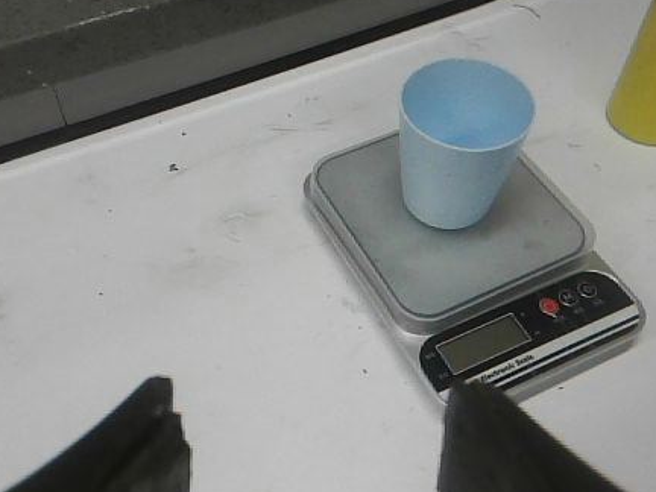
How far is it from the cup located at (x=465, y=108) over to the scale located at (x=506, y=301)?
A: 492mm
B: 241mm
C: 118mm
C
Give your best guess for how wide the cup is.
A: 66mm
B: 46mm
A
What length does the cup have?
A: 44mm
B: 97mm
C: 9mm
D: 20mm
B
